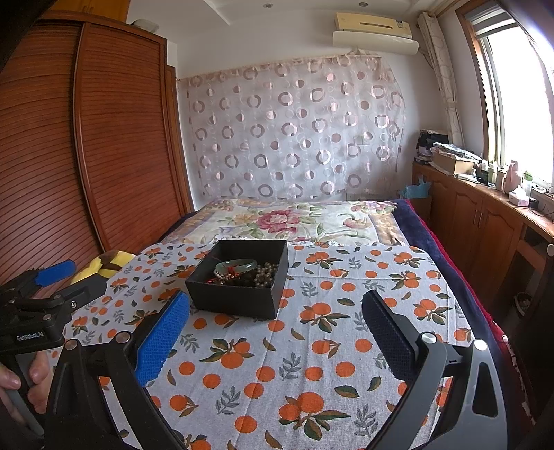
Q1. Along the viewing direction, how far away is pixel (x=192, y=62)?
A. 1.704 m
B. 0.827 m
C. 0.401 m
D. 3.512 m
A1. A. 1.704 m

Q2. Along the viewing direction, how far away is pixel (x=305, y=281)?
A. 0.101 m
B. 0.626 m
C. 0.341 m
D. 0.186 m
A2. C. 0.341 m

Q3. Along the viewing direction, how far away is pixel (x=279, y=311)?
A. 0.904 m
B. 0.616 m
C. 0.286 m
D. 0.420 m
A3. C. 0.286 m

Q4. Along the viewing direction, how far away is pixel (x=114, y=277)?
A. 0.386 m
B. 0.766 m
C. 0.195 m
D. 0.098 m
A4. A. 0.386 m

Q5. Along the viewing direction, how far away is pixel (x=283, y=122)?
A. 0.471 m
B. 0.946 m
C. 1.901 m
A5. C. 1.901 m

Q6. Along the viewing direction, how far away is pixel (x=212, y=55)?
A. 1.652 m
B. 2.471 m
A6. A. 1.652 m

